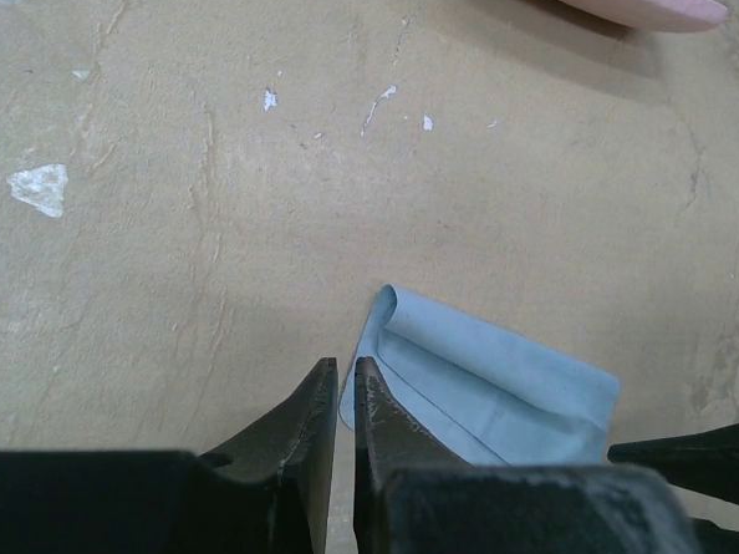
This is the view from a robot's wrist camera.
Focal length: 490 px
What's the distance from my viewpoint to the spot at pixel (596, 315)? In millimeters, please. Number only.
245
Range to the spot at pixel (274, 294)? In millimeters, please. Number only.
181
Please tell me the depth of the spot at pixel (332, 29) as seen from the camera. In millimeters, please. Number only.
206
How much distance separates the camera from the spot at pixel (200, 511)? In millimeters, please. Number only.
36
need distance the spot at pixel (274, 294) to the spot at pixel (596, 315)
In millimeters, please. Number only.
165
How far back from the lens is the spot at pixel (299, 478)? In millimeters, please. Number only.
65
